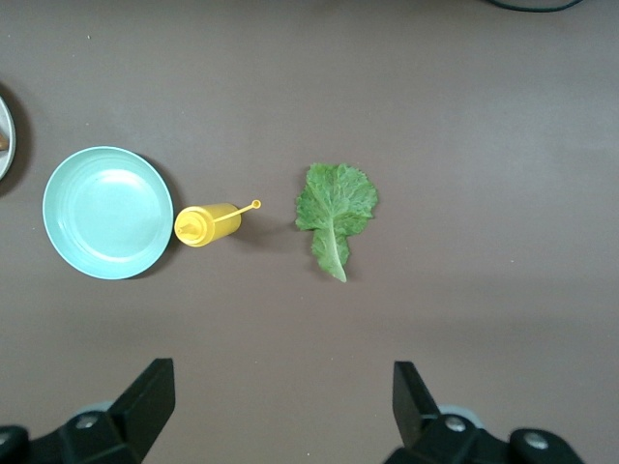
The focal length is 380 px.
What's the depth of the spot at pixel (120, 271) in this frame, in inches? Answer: Depth: 22.4 in.
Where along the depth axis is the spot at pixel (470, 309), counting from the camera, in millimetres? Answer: 576 mm or so.
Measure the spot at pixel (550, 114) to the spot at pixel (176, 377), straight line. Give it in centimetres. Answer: It comes to 70.2 cm.
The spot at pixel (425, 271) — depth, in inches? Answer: Approximately 22.5 in.
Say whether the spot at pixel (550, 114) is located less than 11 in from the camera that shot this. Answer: No.
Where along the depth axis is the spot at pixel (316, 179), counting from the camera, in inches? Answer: The depth is 21.2 in.
